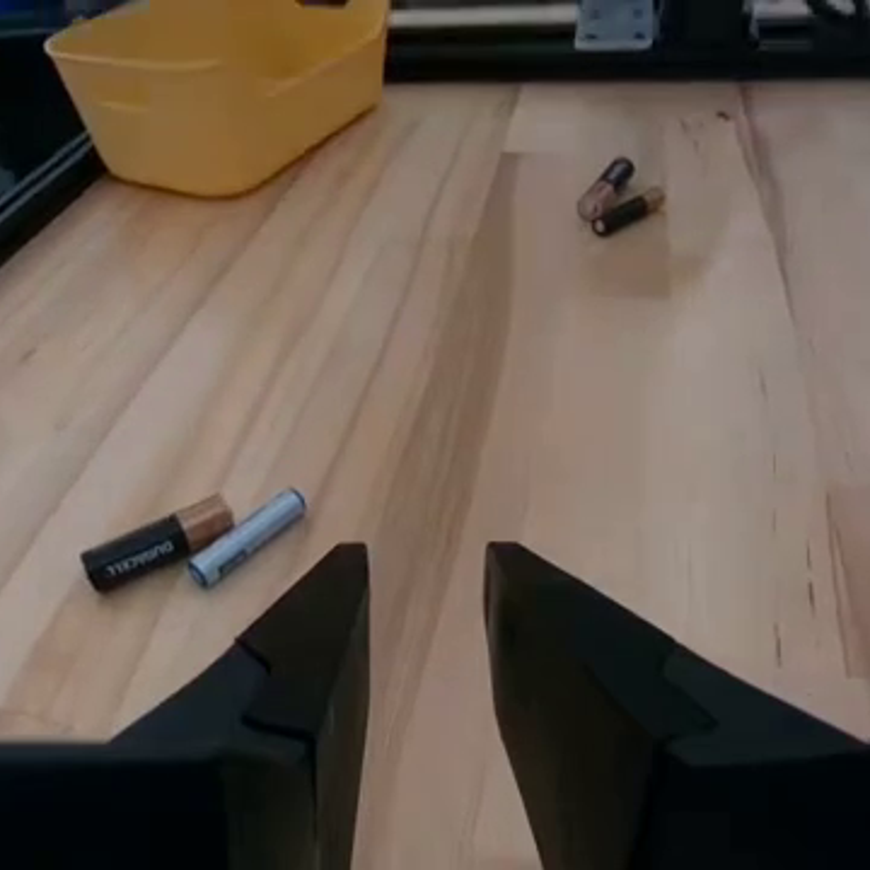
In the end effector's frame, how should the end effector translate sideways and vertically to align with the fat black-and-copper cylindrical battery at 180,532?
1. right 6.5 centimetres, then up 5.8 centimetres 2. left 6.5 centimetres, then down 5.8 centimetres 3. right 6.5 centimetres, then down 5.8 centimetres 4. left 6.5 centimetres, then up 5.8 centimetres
2.

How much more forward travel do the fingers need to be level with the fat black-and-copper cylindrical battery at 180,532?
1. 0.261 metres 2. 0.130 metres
2.

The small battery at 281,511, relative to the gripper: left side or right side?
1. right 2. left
2.

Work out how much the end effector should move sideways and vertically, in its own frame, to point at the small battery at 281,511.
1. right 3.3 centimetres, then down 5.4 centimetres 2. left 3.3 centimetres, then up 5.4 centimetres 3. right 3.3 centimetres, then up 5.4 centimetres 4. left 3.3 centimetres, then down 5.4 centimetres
4.

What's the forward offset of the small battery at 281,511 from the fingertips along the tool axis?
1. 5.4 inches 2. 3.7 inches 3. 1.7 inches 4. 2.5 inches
1.

